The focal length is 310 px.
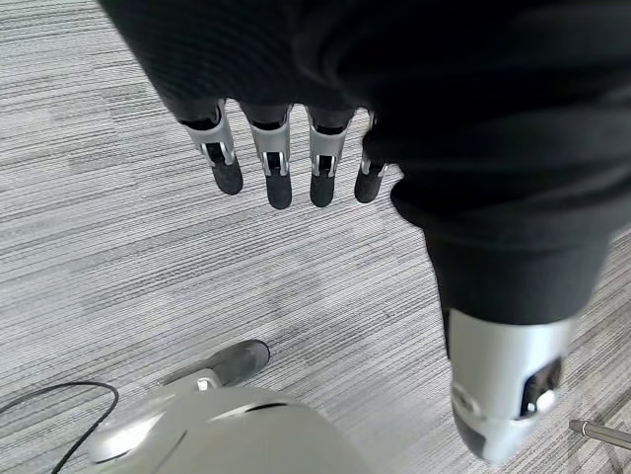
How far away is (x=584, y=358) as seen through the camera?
80.5cm

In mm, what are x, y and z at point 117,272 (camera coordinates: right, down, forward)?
(-325, 27, 492)

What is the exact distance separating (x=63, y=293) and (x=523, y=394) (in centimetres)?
59.3

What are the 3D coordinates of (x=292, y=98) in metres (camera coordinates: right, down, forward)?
(-0.007, -0.038, 0.076)

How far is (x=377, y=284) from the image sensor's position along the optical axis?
0.631m

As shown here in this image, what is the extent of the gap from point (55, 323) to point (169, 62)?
1.826ft

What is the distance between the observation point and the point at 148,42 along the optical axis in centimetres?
6.5

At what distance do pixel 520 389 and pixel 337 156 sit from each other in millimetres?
129

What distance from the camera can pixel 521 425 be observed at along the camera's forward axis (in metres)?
0.073

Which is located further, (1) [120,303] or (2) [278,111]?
(1) [120,303]

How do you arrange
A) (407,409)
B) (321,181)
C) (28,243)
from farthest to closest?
(407,409)
(28,243)
(321,181)

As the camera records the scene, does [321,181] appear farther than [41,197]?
No

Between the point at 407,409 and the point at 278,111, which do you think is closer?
the point at 278,111

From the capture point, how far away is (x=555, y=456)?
73.8cm

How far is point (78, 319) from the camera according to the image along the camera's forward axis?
0.471 m

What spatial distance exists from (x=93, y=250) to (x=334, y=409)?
489mm

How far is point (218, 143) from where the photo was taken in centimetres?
13.1

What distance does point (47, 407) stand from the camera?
1.474ft

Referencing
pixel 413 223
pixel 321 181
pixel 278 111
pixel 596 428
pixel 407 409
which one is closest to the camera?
pixel 413 223

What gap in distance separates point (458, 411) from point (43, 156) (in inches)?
25.43

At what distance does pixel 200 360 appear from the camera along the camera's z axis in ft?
1.683

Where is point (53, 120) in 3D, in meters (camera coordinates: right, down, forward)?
(-0.427, -0.213, 0.489)

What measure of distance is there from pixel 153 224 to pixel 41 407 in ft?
1.013
